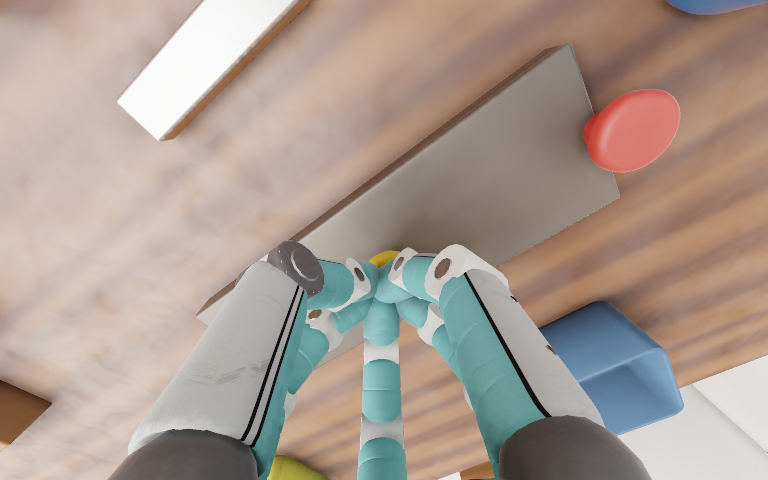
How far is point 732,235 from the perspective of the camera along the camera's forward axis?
0.193 meters

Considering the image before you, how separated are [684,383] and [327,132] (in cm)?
40.3

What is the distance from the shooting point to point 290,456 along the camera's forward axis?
0.304m

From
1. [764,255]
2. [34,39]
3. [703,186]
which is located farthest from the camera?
[764,255]

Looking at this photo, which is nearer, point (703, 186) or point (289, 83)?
point (289, 83)

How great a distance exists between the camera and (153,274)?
7.46 inches

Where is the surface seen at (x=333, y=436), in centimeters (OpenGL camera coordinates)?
(-5.4, -20.8, -28.9)

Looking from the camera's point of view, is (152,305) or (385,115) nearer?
(385,115)

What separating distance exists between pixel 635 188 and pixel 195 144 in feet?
0.875

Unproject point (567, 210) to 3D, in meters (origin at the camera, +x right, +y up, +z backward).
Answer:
(0.106, 0.017, -0.157)

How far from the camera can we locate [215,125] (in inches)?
5.82

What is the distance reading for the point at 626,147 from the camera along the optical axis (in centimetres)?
11.8

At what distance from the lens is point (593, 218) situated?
183mm

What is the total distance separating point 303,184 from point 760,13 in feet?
0.814

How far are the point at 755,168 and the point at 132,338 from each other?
0.450m

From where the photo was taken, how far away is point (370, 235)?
16.0 centimetres

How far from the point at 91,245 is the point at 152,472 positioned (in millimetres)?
220

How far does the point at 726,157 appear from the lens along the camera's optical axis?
0.167 metres

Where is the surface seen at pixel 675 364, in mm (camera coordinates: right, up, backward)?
(273, -117, -256)

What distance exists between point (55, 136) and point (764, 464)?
2.081 meters

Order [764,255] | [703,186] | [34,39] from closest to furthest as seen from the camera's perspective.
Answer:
[34,39] → [703,186] → [764,255]

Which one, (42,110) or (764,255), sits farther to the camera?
(764,255)

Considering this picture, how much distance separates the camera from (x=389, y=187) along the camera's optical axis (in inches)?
5.78
